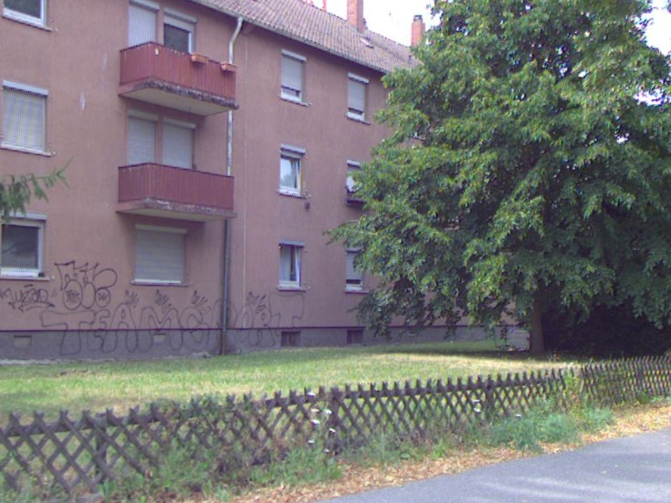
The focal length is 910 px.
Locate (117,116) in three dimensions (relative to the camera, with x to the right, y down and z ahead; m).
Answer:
(-5.32, -3.17, 21.80)

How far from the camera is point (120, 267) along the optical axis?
21.7 metres

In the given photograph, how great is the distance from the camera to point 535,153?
82.1 ft

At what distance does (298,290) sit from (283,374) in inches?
432

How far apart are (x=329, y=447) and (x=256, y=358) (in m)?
13.8

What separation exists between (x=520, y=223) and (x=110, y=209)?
9.63 m

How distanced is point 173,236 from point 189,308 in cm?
185

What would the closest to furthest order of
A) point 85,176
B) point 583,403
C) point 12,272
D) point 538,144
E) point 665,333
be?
point 583,403 < point 12,272 < point 85,176 < point 538,144 < point 665,333

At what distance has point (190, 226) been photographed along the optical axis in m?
23.8

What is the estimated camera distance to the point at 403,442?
27.2 ft

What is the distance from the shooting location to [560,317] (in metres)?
27.1

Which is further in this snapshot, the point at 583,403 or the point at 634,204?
the point at 634,204

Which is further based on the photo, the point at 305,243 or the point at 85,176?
the point at 305,243

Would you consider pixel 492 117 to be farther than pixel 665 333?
No

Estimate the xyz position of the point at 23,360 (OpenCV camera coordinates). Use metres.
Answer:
(-6.93, 2.30, 19.35)

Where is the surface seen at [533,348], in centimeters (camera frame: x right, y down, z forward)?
(518, 251, 2481)

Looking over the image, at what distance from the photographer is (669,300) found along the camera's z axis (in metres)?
21.6

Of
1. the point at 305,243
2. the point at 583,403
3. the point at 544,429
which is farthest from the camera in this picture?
the point at 305,243

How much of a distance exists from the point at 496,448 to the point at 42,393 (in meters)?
6.10

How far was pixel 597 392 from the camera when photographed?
11.7 m

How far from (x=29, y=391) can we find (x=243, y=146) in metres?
14.6

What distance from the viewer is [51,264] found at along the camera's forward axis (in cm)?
2004

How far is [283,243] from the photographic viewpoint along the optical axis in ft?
91.2
